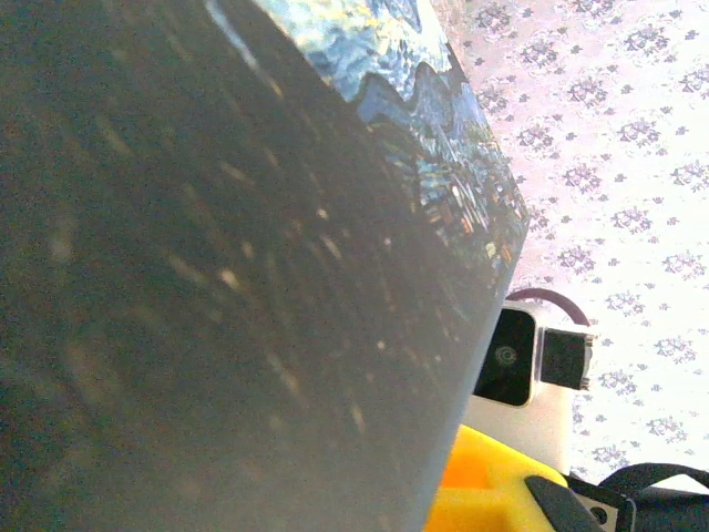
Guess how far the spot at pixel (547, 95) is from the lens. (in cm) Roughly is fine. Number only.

61

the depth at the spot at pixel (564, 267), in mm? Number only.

632

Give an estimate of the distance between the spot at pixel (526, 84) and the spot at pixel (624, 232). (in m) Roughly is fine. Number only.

0.25

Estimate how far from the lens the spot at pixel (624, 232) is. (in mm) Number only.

596

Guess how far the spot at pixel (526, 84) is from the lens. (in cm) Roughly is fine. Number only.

62

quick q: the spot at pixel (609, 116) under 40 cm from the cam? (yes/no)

No

